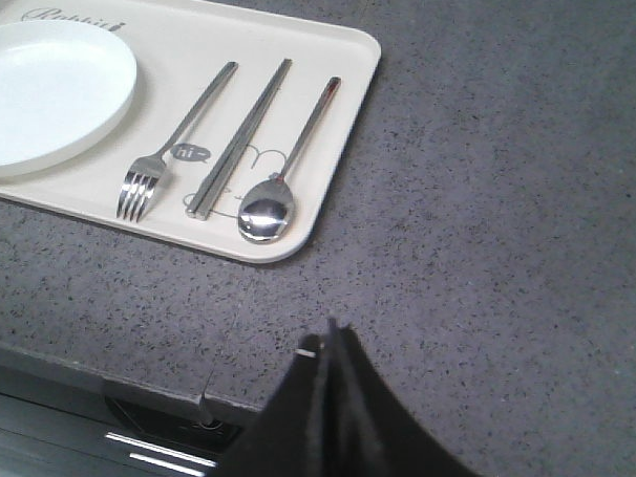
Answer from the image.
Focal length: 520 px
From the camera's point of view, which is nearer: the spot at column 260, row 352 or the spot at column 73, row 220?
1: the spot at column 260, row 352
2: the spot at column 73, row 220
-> 1: the spot at column 260, row 352
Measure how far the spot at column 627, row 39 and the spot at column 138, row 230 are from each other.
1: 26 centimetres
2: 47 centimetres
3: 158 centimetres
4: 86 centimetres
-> 2: 47 centimetres
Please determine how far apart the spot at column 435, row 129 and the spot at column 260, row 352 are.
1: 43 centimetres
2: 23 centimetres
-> 2: 23 centimetres
